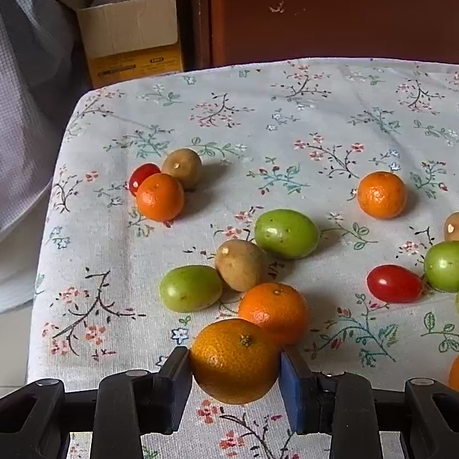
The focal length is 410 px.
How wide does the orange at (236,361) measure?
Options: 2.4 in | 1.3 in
1.3 in
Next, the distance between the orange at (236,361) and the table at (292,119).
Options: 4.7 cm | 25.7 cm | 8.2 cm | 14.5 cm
25.7 cm
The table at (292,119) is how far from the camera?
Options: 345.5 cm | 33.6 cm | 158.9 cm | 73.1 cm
33.6 cm
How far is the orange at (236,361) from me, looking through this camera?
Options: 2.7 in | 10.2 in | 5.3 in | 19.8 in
5.3 in
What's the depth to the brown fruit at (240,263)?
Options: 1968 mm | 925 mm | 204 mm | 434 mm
204 mm
